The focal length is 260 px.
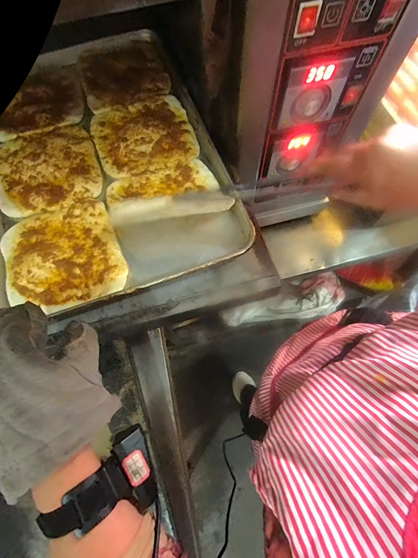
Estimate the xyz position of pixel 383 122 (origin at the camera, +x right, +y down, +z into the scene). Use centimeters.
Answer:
(39.5, -35.3, 59.9)

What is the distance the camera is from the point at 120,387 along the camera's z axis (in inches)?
21.73

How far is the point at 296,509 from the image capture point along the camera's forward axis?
0.17 meters

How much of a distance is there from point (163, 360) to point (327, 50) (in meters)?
0.58

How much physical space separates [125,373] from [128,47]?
708 millimetres

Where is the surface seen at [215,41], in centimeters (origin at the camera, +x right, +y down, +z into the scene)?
(0.9, -32.3, 36.0)

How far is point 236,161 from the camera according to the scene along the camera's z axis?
0.51 m

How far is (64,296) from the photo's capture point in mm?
403

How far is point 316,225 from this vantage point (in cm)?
72.4

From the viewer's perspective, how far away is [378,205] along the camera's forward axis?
300 millimetres

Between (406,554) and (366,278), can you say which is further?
(366,278)

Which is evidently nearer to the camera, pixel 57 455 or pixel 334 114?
pixel 57 455

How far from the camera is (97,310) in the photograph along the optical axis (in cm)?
40.0

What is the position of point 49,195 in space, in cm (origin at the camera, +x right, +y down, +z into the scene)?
(-27.9, -14.6, 46.4)

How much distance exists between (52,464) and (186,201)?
1.114ft

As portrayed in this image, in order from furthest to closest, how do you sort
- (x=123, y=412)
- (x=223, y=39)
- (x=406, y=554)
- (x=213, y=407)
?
1. (x=213, y=407)
2. (x=123, y=412)
3. (x=223, y=39)
4. (x=406, y=554)

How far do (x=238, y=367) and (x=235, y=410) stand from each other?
194mm

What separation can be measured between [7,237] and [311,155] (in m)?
0.55

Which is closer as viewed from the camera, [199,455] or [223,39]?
[223,39]

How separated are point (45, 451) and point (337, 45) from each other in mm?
547

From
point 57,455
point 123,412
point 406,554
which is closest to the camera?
point 406,554

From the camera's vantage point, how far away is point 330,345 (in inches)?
13.50

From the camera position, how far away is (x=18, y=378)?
0.764ft
